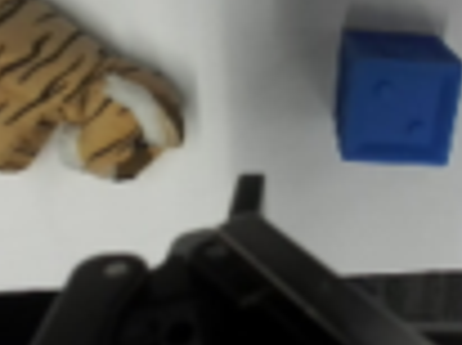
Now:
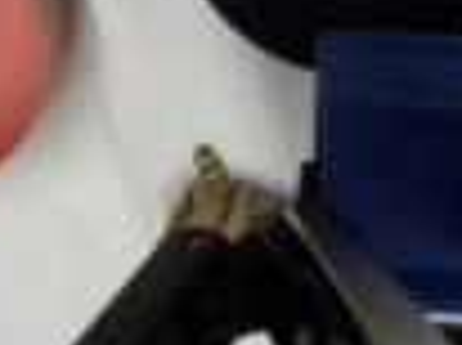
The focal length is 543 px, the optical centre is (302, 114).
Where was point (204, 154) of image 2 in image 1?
out of view
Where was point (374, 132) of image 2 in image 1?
moved
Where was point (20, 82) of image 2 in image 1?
out of view
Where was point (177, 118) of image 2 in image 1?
out of view
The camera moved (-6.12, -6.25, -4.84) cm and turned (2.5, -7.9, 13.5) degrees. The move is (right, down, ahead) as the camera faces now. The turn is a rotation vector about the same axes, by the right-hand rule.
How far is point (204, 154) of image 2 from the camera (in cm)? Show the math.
Same point in image 1: out of view, so can't triangulate
Estimated depth ≈ 34.0 cm
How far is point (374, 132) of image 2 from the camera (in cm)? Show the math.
Same point in image 1: it moved, so can't triangulate
Estimated depth ≈ 11.3 cm
